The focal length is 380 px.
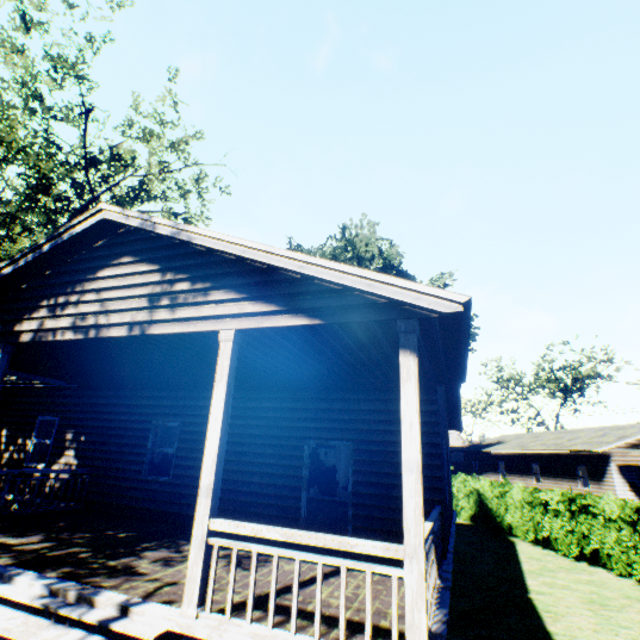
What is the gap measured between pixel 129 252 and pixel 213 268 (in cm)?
198

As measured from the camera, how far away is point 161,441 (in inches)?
557

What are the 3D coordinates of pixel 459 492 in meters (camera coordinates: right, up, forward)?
(8.08, -10.05, 22.72)

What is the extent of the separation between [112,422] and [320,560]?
10.1m

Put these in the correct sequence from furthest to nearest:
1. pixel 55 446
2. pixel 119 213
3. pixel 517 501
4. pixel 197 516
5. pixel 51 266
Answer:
pixel 517 501, pixel 55 446, pixel 51 266, pixel 119 213, pixel 197 516

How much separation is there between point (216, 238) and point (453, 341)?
3.50 metres

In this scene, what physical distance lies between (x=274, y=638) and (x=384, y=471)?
522 cm

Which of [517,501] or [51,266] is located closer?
[51,266]

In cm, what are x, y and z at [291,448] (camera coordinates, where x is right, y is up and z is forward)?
(-74, -326, 970)

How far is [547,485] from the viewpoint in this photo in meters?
30.7

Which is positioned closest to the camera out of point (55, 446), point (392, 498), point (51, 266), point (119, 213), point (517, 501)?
point (119, 213)

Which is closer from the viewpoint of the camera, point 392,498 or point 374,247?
point 392,498

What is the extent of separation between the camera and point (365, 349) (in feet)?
19.8

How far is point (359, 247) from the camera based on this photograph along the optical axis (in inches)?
1737

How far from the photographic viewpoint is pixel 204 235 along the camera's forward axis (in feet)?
17.8

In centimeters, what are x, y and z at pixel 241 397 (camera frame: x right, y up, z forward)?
(-221, -217, 1063)

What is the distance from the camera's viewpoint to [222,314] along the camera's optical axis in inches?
219

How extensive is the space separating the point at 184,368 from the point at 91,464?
6151 mm

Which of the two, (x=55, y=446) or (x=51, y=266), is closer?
(x=51, y=266)

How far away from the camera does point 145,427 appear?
1132cm

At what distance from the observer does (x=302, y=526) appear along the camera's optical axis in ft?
29.5

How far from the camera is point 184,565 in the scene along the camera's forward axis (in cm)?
644

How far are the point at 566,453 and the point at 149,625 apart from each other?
3250 cm
